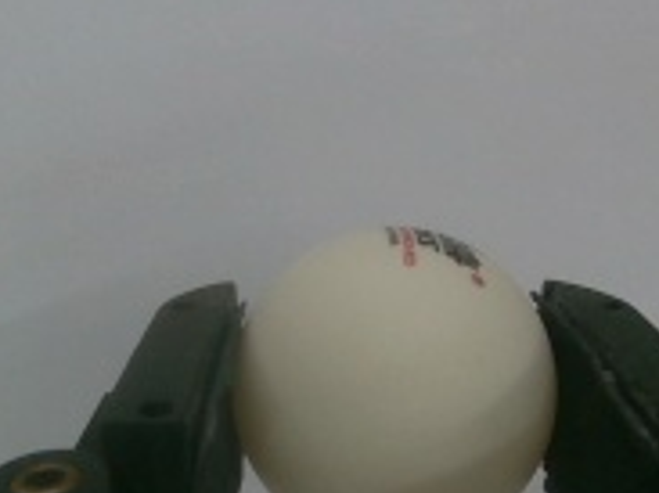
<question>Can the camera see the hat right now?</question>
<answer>no</answer>
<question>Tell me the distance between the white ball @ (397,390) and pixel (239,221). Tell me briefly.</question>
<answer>Roughly 12.2 cm.</answer>
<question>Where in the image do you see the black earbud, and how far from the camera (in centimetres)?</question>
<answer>I don't see a black earbud.</answer>
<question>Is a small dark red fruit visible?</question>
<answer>no</answer>
